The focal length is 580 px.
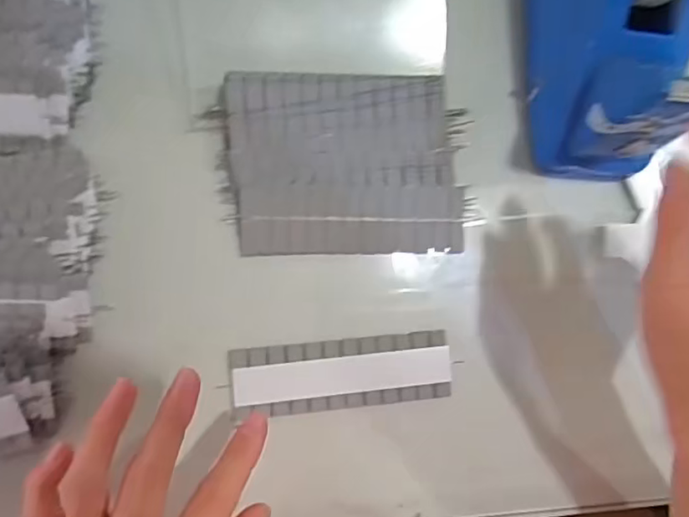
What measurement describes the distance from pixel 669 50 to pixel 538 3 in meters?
0.09

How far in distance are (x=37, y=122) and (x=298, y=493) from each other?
0.25 m

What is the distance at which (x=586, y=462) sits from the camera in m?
0.35

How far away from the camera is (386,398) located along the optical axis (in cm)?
33.5

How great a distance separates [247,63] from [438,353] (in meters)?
0.21

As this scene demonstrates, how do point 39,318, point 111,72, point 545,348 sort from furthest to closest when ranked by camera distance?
point 545,348
point 111,72
point 39,318

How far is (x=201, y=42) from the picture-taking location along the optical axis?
0.34 meters

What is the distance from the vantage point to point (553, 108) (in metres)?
0.34

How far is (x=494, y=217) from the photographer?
35.8 cm

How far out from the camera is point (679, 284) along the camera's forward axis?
243 mm

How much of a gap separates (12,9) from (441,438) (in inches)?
13.03

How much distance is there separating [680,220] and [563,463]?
0.574 ft

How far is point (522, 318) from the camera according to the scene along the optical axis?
1.173 ft

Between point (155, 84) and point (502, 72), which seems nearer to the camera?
point (155, 84)

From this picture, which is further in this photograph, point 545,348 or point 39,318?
point 545,348

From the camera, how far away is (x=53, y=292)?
0.30 metres

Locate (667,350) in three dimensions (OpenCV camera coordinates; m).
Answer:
(0.139, 0.040, 0.249)

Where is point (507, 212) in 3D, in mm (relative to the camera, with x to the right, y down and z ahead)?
(101, -29, 359)

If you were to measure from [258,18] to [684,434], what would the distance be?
1.046 feet

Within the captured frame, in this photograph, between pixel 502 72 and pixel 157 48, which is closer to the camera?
pixel 157 48

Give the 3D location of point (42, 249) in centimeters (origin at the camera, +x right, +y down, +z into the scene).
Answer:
(-15.6, -0.5, 29.9)

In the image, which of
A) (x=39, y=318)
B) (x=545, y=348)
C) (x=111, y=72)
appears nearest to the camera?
(x=39, y=318)

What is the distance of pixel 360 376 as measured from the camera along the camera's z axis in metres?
0.34
